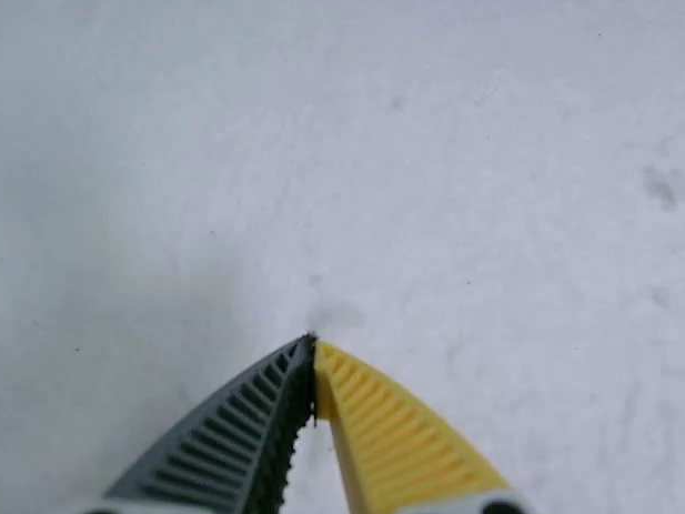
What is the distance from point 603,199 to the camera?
0.208 metres

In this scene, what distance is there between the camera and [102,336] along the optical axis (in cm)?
17.7

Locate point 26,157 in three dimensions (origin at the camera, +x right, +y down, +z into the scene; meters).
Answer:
(-0.127, -0.040, 0.201)

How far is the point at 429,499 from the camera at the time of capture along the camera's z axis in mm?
83

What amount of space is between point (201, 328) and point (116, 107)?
0.342 ft

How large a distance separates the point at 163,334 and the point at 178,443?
9.3 centimetres

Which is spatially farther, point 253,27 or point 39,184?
point 253,27

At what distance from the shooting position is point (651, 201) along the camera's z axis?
20.8 centimetres

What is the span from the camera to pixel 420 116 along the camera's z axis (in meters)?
0.218

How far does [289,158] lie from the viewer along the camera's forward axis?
0.680 ft

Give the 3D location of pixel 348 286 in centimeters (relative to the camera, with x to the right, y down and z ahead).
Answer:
(0.2, 1.1, 18.8)

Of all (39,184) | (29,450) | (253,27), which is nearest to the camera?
(29,450)

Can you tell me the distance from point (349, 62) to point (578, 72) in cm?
10.5

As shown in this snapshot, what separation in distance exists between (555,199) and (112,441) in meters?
0.188

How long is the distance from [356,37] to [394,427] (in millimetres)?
189

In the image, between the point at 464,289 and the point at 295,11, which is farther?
the point at 295,11

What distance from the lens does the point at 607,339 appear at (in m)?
0.186

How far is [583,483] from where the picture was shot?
168mm

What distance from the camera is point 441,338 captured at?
0.183 meters

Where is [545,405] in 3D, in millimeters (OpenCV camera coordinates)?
(71, 52, 176)

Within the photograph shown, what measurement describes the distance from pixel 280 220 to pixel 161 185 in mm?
49

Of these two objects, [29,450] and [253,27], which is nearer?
[29,450]

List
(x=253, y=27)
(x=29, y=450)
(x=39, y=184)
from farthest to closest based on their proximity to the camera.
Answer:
1. (x=253, y=27)
2. (x=39, y=184)
3. (x=29, y=450)
